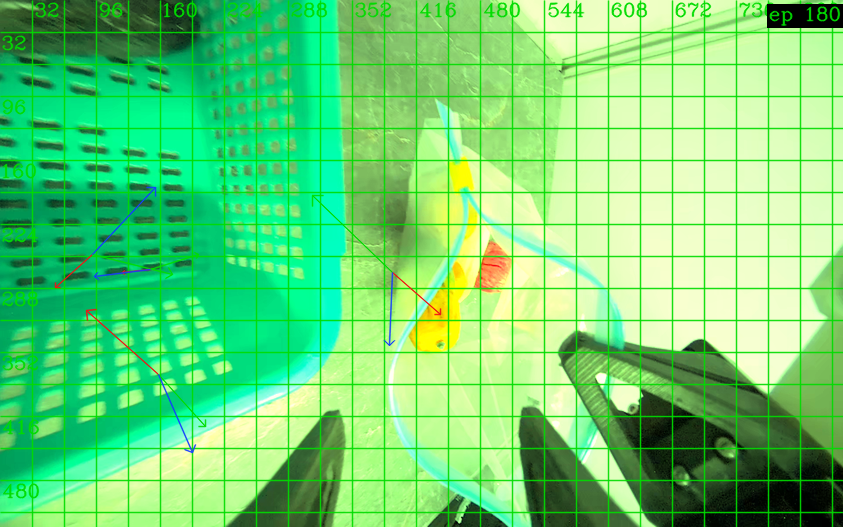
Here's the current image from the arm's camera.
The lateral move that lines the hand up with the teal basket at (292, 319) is 7.2 cm left.
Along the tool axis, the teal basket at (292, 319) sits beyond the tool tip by 7.2 cm.
